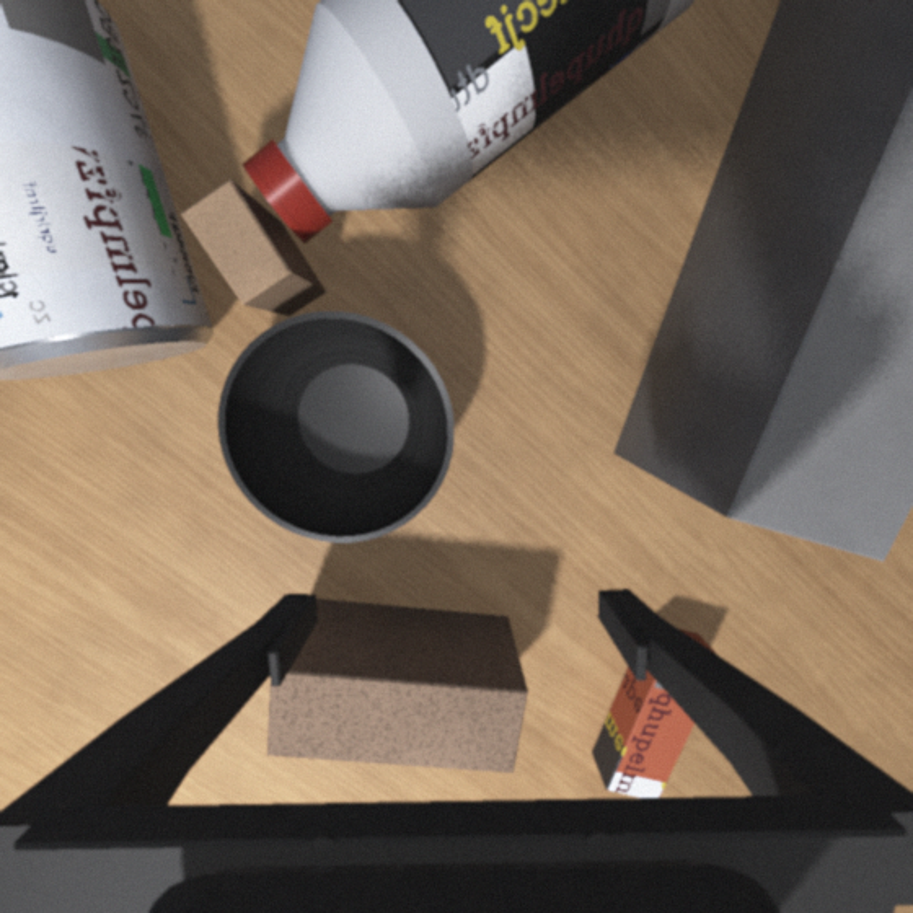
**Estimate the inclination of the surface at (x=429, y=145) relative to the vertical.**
44°

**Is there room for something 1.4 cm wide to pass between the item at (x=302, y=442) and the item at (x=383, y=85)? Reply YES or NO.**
YES

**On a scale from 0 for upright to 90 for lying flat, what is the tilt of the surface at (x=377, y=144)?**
46°

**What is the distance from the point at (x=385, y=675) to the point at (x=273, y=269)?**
15.5 cm

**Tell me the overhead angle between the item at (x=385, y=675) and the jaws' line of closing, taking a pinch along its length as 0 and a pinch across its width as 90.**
8°

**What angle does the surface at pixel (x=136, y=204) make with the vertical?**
20°

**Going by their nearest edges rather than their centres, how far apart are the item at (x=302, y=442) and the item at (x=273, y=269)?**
0.8 cm

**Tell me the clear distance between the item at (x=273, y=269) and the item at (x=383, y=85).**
0.5 cm

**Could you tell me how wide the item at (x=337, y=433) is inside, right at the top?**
8.4 cm

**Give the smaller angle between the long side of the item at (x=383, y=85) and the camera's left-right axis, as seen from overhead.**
36°

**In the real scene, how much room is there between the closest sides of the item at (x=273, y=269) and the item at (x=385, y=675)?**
13.5 cm

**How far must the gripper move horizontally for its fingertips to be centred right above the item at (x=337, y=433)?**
6.3 cm

